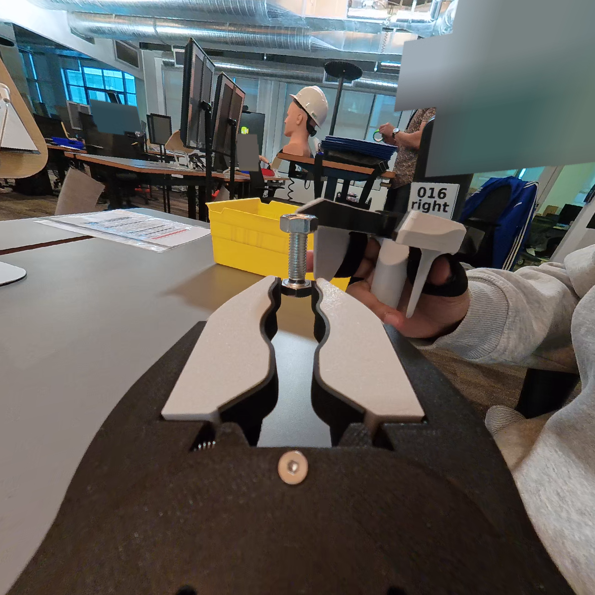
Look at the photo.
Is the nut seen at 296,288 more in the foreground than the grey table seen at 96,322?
yes
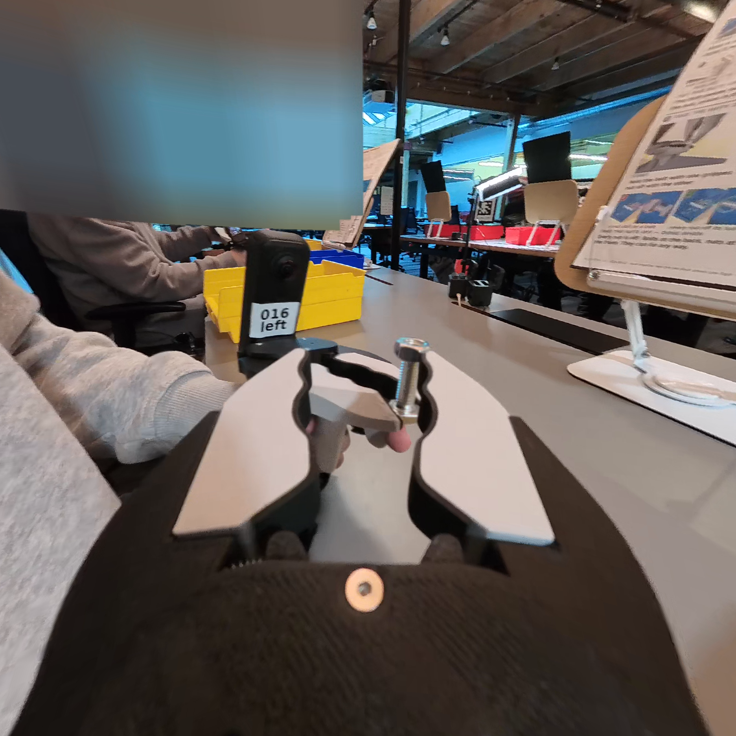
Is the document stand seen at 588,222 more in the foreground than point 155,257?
yes
